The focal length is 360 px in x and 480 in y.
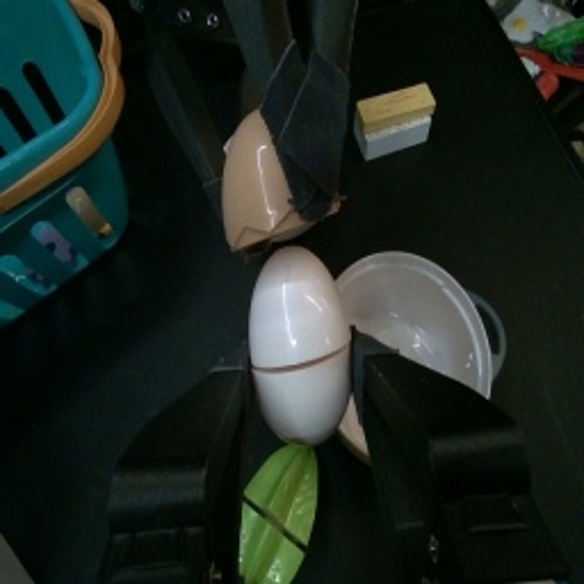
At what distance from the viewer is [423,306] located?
24.6 centimetres

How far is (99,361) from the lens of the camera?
27.7 centimetres

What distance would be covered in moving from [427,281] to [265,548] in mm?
161

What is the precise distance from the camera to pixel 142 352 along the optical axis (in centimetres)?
27.6

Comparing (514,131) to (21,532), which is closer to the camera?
(21,532)

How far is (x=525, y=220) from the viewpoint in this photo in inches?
11.66

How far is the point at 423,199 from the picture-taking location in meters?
0.309

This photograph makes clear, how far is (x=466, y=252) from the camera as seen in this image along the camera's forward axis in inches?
11.39

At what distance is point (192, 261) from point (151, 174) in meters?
0.088

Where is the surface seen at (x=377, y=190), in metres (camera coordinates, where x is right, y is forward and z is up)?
(0.074, 0.313, 0.069)

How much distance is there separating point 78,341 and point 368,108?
0.919ft

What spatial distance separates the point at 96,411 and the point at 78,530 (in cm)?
5.9

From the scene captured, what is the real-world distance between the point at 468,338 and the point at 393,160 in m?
0.148

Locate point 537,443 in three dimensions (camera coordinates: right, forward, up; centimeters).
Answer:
(16.2, 23.5, -7.4)

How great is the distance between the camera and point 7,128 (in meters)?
0.319

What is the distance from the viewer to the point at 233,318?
0.279m

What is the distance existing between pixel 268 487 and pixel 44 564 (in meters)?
0.154

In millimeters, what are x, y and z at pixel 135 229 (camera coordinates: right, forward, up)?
(-140, 317, 44)

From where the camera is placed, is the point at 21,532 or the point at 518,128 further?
the point at 518,128

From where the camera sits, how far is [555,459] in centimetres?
23.2
